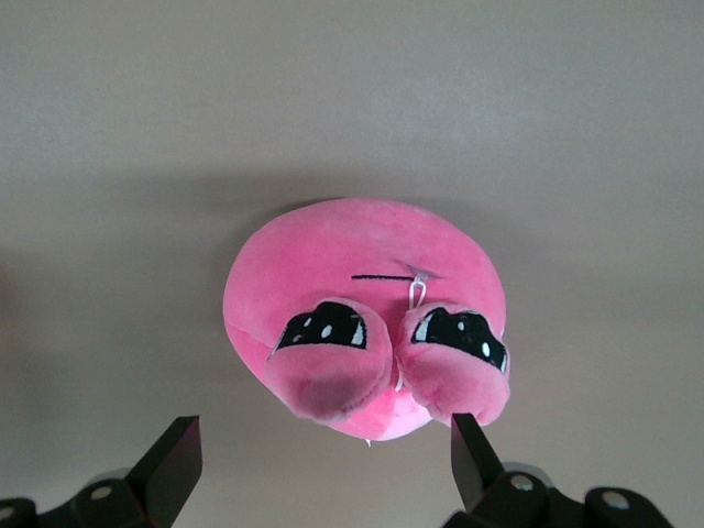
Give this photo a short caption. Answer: Pink plush toy before a robot gripper
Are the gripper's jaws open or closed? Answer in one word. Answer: Open
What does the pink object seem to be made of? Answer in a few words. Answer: Soft plush fabric
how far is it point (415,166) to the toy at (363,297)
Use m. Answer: Roughly 0.155 meters.
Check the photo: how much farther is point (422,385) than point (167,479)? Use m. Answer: Roughly 0.064 meters.
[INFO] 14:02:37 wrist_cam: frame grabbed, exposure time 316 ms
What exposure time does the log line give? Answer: The log line gives an exposure time of 316 ms.
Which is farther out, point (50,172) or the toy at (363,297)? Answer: Point (50,172).
